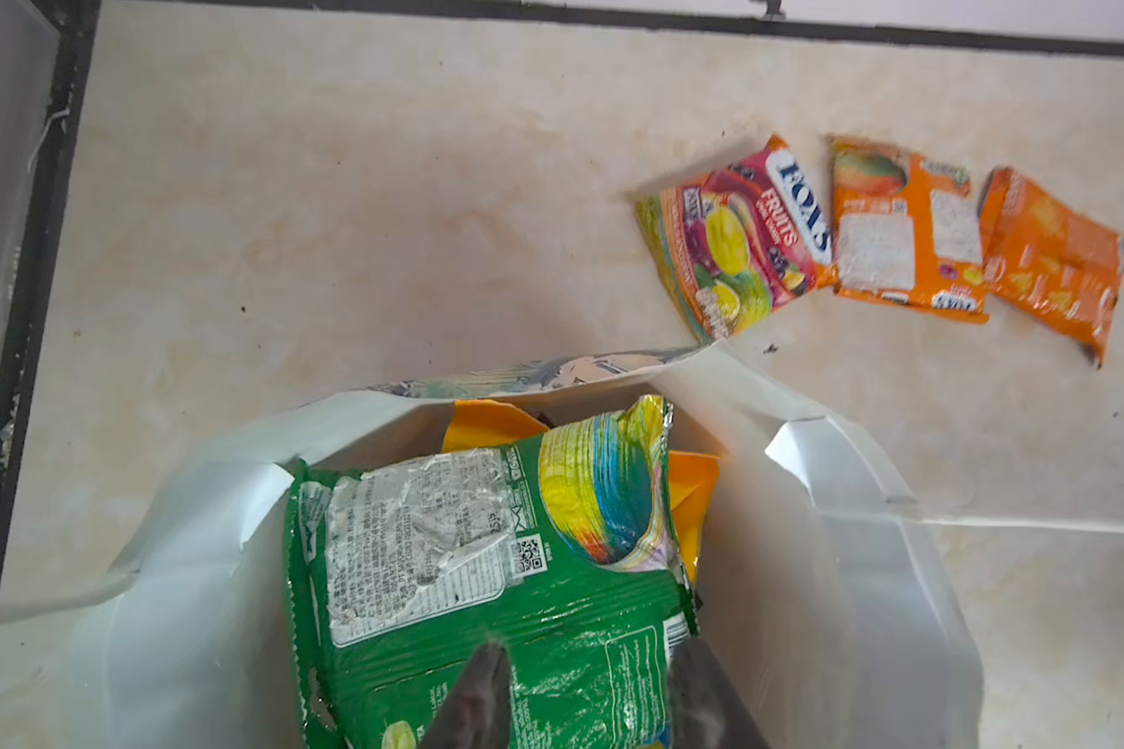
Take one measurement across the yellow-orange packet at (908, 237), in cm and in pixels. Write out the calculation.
Actual size ≈ 14.0 cm
Endpoints: (906, 149), (911, 307)
Size in the image = √((911 - 906)² + (307 - 149)²) = 158 px
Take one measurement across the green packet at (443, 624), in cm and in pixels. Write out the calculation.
Actual size ≈ 13.3 cm
Endpoints: (293, 653), (686, 579)
Size in the image = √((686 - 293)² + (653 - 579)²) = 400 px
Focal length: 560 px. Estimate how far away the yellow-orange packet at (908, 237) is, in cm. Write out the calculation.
Depth = focal length × actual size / size in the image = 560 × 14.0 / 158 = 49.6 cm
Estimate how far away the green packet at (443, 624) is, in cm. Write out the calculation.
Depth = focal length × actual size / size in the image = 560 × 13.3 / 400 = 18.6 cm
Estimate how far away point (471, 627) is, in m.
0.178
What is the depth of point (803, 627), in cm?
22.5
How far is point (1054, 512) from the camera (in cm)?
45.7
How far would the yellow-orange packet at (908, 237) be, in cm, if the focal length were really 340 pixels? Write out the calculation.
Depth = focal length × actual size / size in the image = 340 × 14.0 / 158 = 30.1 cm
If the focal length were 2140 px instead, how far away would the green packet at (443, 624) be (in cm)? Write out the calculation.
Depth = focal length × actual size / size in the image = 2140 × 13.3 / 400 = 71.2 cm
